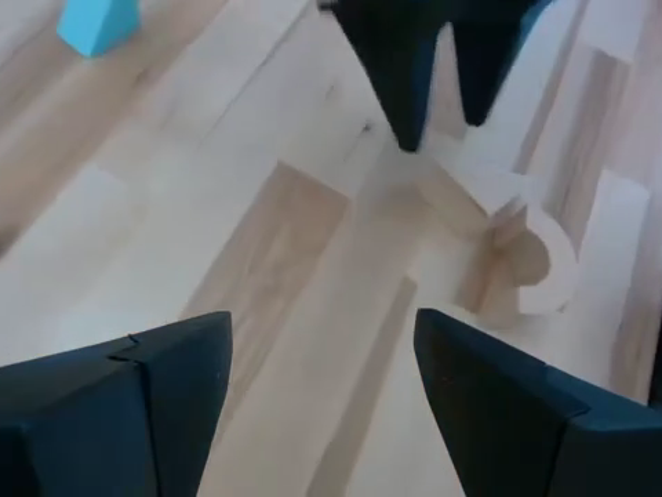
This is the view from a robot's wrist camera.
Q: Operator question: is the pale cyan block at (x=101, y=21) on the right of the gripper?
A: No
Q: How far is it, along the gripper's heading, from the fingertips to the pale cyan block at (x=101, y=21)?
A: 7.3 in
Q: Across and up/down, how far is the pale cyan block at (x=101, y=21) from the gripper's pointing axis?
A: Left 4.5 in; up 3.7 in
